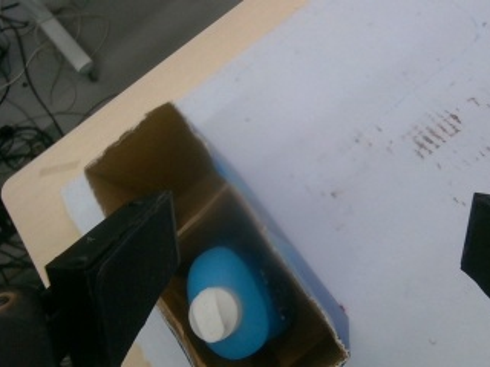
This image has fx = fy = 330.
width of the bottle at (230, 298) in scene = 8 cm
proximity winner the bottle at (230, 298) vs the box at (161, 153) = The bottle
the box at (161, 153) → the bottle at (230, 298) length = 18 cm
